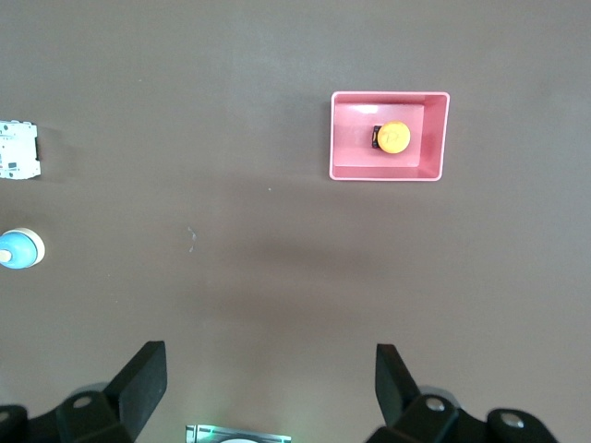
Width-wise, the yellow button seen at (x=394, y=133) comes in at 3.8 cm.
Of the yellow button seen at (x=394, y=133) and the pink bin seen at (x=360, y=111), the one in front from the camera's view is the yellow button.
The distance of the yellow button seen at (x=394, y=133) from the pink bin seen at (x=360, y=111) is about 9.4 cm.
